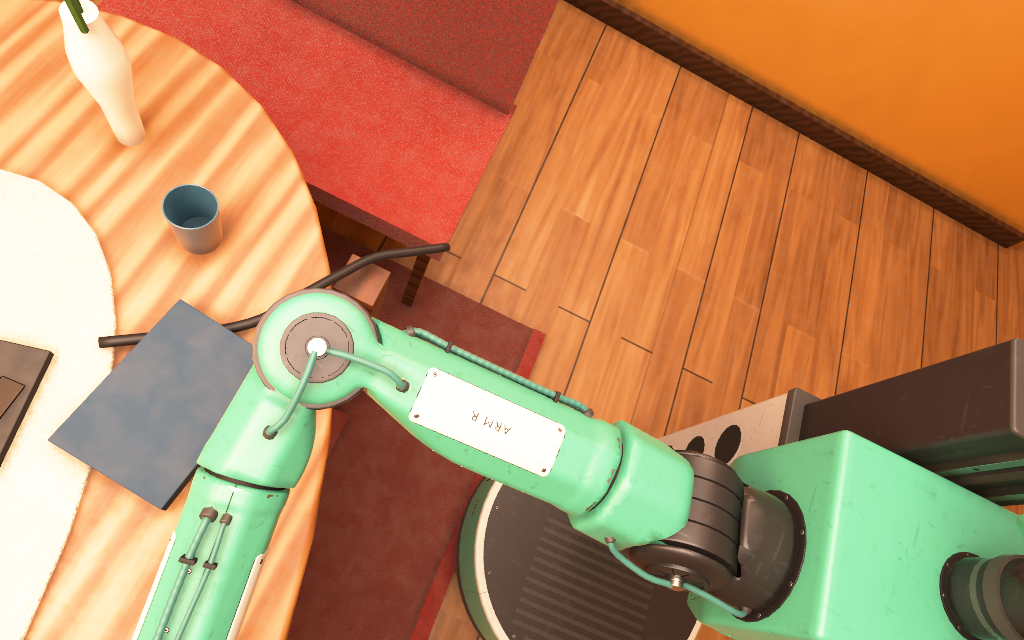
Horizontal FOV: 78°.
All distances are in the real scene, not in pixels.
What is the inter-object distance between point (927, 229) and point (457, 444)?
266.7 cm

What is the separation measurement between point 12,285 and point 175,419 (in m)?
0.284

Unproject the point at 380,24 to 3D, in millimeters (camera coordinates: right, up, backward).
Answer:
(-301, 676, -1441)

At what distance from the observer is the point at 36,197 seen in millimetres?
877

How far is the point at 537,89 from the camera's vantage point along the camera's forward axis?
2196 mm

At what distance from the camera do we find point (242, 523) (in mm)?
496

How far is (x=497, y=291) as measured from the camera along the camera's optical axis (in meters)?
1.878

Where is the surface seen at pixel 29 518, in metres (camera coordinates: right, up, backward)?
(-0.574, -0.236, -0.750)

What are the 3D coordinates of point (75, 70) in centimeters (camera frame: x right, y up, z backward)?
(-55.0, 31.5, -79.4)

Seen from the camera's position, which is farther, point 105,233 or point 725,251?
point 725,251

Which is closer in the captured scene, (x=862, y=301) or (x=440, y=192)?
(x=440, y=192)

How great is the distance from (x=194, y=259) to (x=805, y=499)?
85.2 cm

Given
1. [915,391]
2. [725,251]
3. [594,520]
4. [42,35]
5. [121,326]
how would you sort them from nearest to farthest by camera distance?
[594,520]
[915,391]
[121,326]
[42,35]
[725,251]

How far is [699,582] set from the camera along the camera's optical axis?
0.597m

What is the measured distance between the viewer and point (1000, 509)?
639 millimetres

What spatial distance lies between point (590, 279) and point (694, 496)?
141.8 cm

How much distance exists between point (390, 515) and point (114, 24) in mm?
1151

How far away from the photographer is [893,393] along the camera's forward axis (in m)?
0.705

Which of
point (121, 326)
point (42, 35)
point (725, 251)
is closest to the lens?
point (121, 326)

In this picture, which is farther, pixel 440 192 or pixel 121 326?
pixel 440 192

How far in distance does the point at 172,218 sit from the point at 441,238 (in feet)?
1.930

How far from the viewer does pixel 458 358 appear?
0.572 m

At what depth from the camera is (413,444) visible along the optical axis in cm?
163.0
